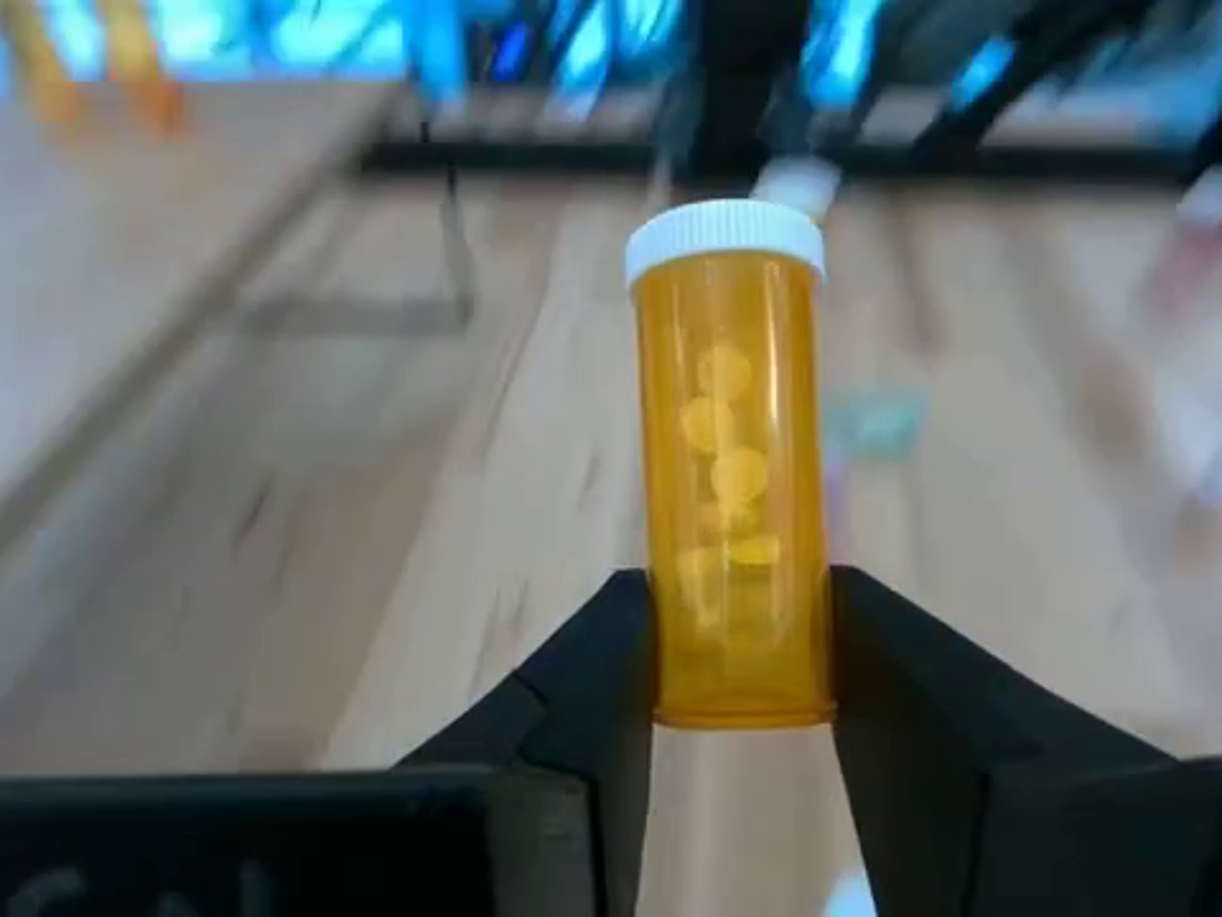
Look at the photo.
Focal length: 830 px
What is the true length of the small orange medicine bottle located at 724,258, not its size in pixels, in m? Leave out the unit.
0.060
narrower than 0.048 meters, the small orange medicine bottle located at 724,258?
Yes
